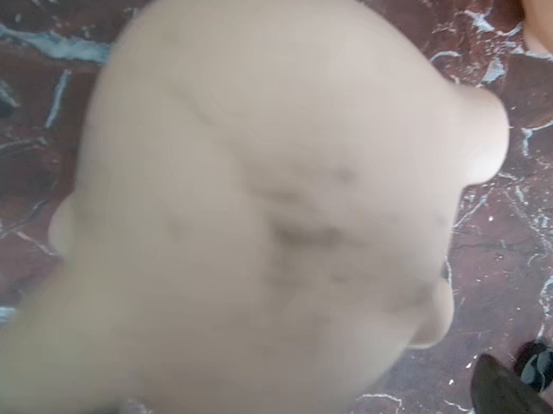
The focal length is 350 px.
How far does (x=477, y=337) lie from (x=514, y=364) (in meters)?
0.045

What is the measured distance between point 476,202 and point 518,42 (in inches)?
3.32

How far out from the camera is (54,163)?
0.141 meters

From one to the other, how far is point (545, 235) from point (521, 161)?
2.18 inches

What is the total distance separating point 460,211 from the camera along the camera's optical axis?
7.81 inches

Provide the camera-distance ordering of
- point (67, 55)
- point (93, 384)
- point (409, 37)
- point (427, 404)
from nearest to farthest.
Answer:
point (93, 384)
point (67, 55)
point (409, 37)
point (427, 404)

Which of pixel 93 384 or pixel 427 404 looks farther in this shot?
pixel 427 404

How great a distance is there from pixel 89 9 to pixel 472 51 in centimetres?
17.5

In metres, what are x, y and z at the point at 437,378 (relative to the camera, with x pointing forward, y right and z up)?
(0.229, 0.102, -0.101)

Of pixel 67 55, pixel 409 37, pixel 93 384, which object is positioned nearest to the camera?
pixel 93 384

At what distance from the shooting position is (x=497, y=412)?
0.085m

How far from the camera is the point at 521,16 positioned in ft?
0.568

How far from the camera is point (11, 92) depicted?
131 millimetres

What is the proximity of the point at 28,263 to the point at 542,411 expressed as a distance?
0.563ft

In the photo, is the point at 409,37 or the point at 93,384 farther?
the point at 409,37

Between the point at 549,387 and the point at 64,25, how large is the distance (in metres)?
0.350

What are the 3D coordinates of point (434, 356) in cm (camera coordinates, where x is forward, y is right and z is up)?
(22.3, 9.8, -8.5)

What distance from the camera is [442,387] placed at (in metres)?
0.233

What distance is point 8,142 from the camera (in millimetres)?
135

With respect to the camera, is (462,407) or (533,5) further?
(462,407)

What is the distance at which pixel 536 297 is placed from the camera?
0.768ft

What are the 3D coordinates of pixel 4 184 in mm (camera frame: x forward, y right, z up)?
(139, -102, 9)

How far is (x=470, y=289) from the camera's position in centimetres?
21.6
